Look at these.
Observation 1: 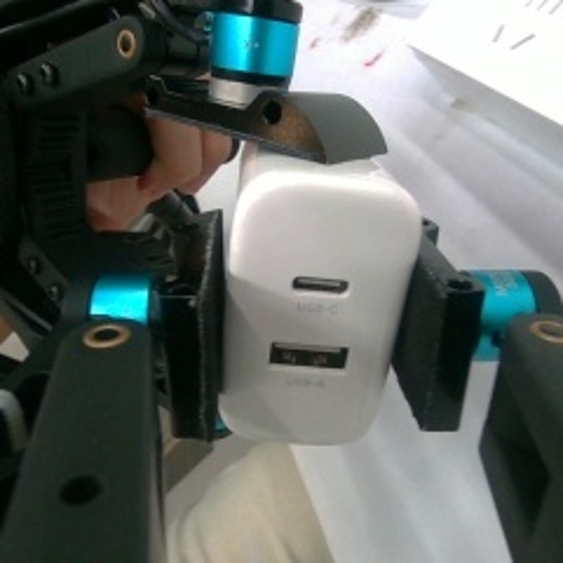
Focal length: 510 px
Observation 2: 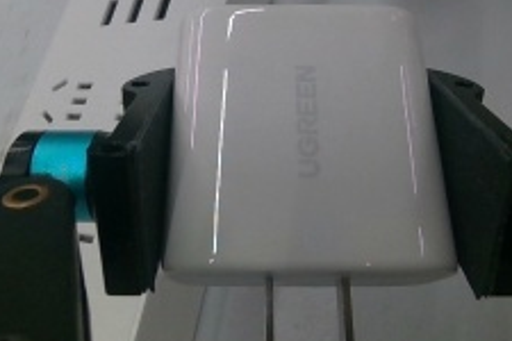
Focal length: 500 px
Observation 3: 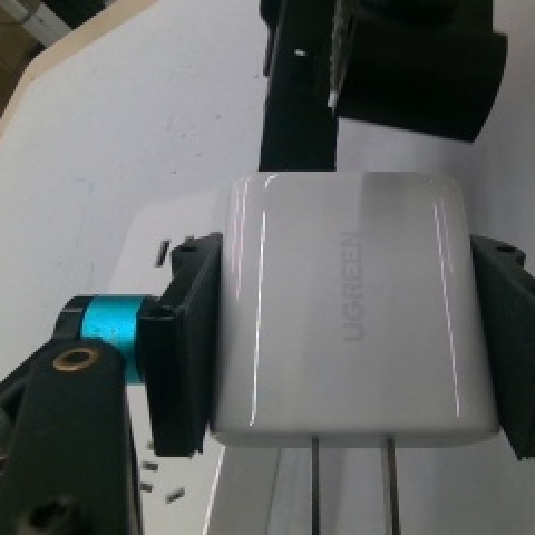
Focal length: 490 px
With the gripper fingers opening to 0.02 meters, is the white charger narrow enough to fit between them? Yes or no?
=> No
